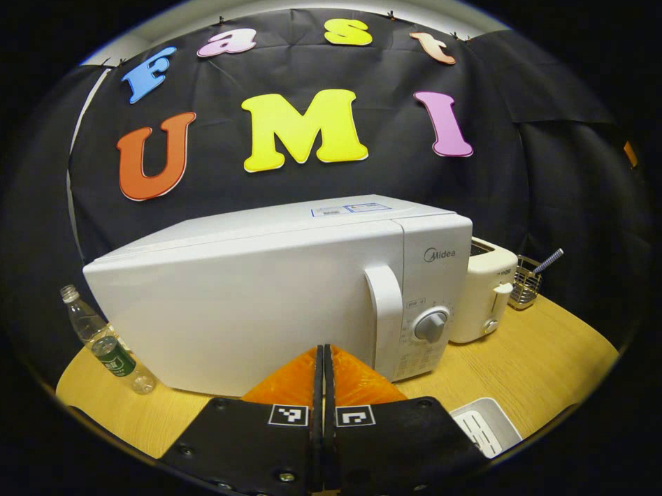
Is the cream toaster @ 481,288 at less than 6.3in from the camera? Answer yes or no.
No

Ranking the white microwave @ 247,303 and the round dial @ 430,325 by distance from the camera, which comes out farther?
round dial

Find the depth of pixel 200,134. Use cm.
50.2

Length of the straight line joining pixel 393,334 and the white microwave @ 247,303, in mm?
118

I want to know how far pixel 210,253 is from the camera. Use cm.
14.4

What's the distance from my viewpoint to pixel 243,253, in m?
0.146

